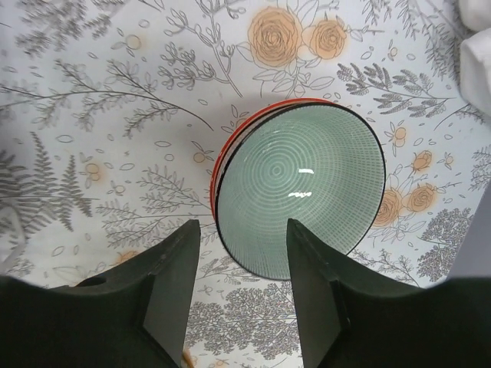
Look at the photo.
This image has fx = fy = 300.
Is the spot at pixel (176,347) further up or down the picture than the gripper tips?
down
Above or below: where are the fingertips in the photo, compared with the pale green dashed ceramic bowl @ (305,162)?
below
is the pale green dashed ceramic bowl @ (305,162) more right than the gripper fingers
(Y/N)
Y
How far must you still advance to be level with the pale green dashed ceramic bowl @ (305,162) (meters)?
0.07 m
